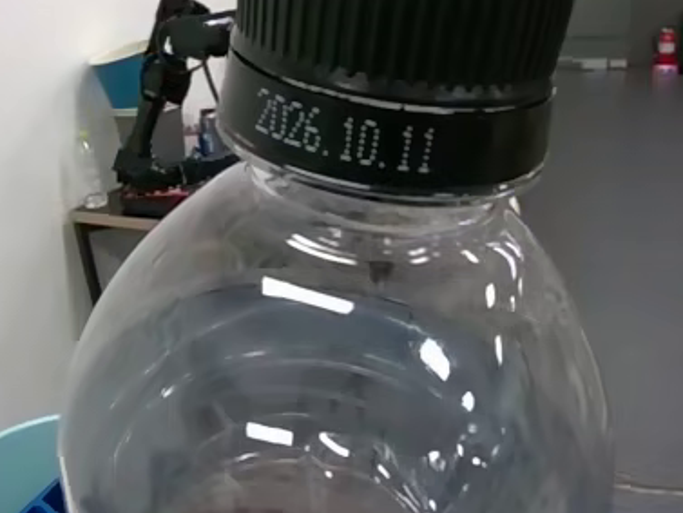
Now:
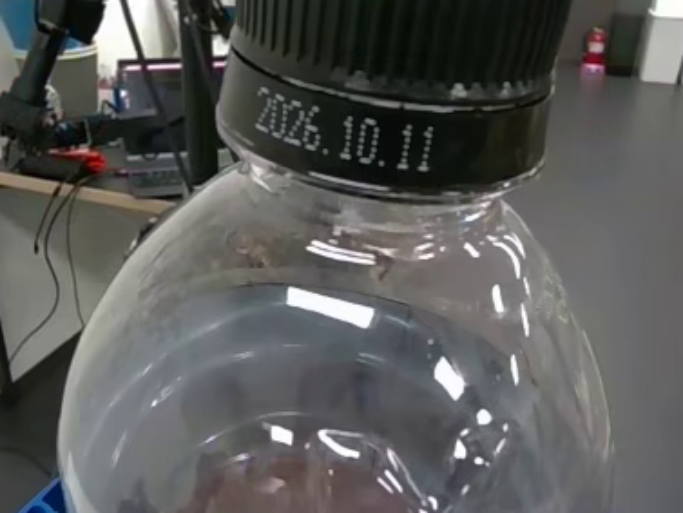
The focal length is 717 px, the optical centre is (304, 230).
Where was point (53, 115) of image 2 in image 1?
[156, 163]
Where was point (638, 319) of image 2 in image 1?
out of view
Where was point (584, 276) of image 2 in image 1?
[659, 275]
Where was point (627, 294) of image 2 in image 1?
out of view
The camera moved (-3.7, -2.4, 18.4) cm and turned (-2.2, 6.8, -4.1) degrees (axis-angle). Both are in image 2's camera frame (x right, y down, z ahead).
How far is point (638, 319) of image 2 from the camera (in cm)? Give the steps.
Match in image 1: out of view, so can't triangulate
Estimated depth ≈ 240.0 cm
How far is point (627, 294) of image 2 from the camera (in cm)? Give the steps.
Match in image 1: out of view, so can't triangulate
Estimated depth ≈ 255.2 cm
